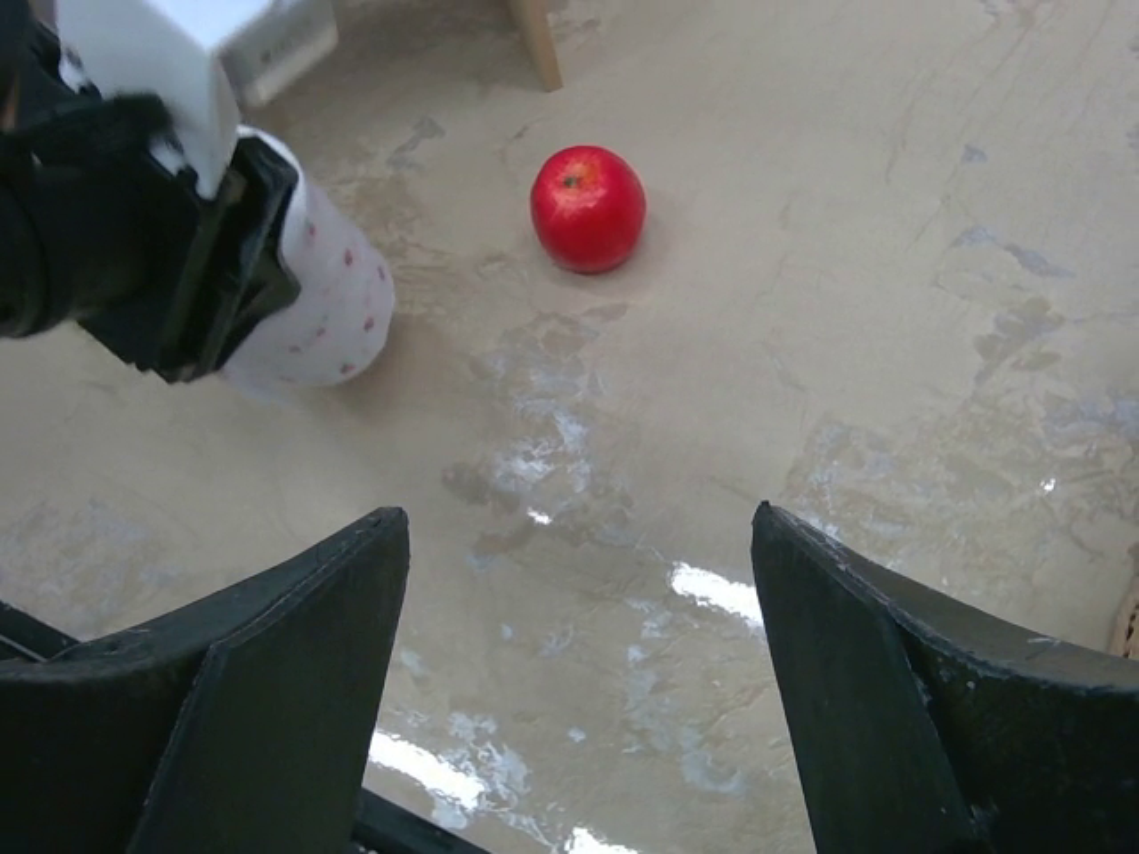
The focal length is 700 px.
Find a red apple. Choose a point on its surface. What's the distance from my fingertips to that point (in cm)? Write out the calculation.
Where the fingertips would meet: pixel (577, 522), depth ≈ 14.9 cm
Red apple: pixel (588, 207), depth ≈ 43.8 cm
Forward = object depth - fingertip depth = 43.8 - 14.9 = 28.9 cm
Right of the fingertips ≈ 0.4 cm
Down from the fingertips ≈ -16.2 cm
Straight-line distance = √(forward² + right² + down²) = √(28.9² + 0.4² + (-16.2)²) = 33.1 cm
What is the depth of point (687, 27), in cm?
57.5
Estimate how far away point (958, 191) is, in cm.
47.5
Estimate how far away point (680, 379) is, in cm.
45.5
